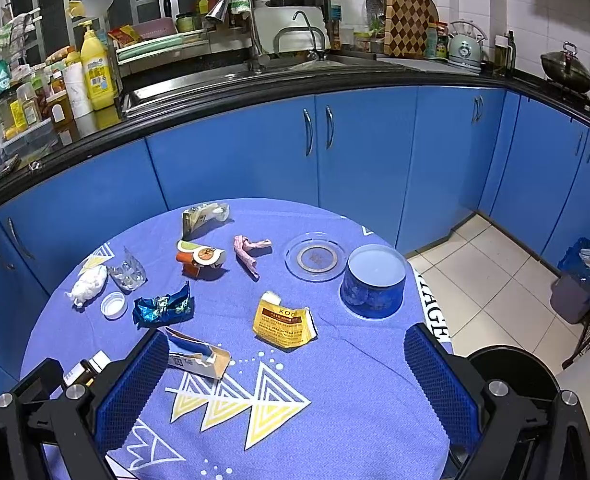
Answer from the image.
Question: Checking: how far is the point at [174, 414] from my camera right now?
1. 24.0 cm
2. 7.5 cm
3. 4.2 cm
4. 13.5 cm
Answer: 1

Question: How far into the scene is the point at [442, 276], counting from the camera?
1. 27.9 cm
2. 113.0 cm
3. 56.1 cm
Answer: 2

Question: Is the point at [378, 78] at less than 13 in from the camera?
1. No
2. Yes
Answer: 1

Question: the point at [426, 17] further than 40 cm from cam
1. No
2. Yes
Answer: 2

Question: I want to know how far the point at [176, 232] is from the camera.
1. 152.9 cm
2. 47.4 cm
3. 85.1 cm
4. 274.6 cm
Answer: 2

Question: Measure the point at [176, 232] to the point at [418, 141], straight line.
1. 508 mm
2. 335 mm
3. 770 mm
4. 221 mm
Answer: 3

